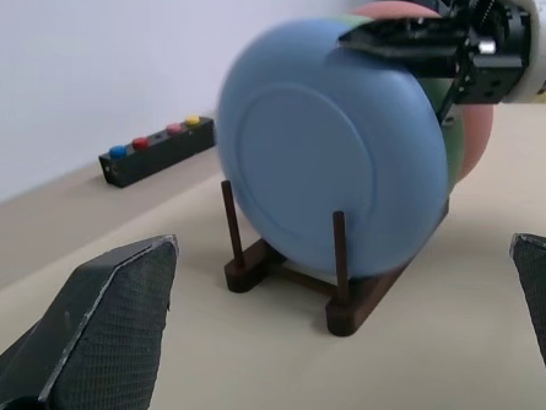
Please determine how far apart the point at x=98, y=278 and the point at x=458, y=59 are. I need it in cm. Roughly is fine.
About 26 cm apart.
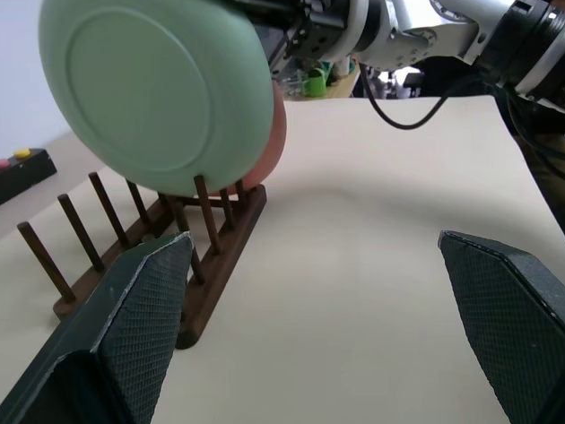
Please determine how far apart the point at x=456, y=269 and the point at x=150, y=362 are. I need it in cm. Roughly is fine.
About 8 cm apart.
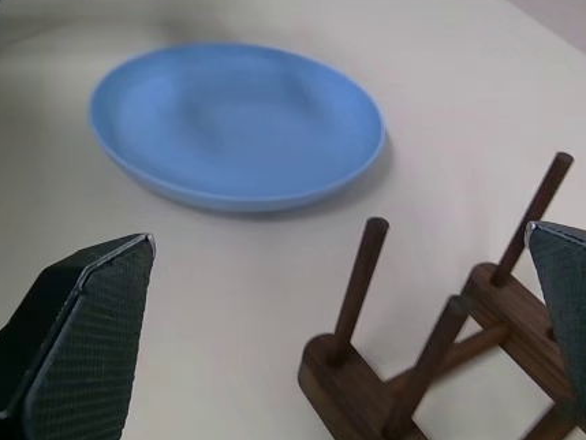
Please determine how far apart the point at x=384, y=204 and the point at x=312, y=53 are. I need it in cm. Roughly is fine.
About 20 cm apart.
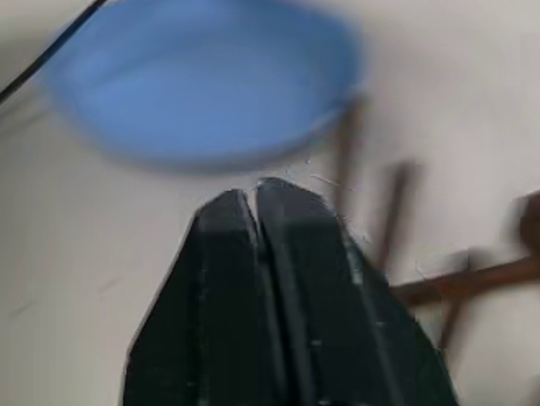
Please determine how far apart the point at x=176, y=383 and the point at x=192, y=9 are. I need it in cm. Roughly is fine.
About 40 cm apart.
